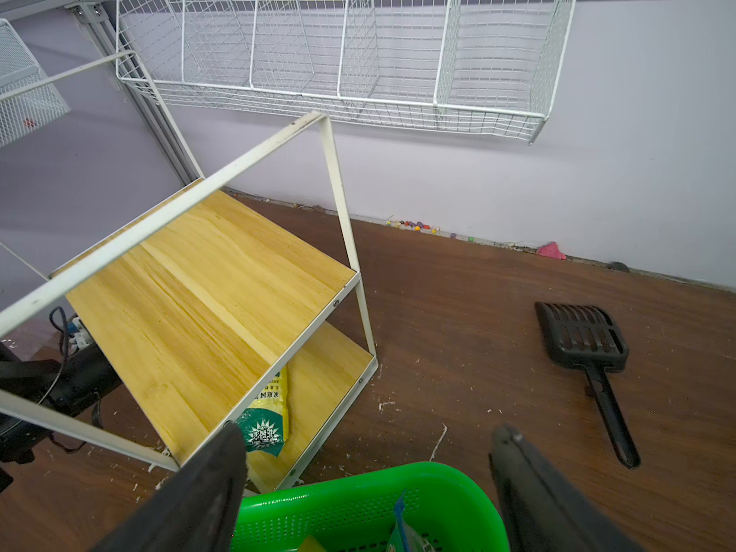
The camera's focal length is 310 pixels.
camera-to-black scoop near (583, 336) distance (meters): 0.44
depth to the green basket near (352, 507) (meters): 0.32
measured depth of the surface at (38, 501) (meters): 0.40
